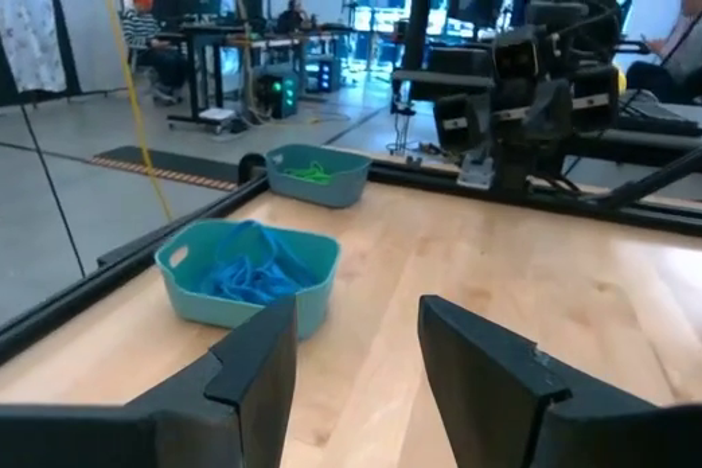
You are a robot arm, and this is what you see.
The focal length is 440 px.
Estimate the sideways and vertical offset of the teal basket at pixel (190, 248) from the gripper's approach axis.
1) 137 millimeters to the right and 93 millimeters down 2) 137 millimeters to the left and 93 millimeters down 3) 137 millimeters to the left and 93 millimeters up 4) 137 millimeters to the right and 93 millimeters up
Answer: 2) 137 millimeters to the left and 93 millimeters down
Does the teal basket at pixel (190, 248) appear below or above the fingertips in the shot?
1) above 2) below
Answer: 1) above
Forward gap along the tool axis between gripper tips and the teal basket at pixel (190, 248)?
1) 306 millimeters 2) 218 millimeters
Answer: 1) 306 millimeters
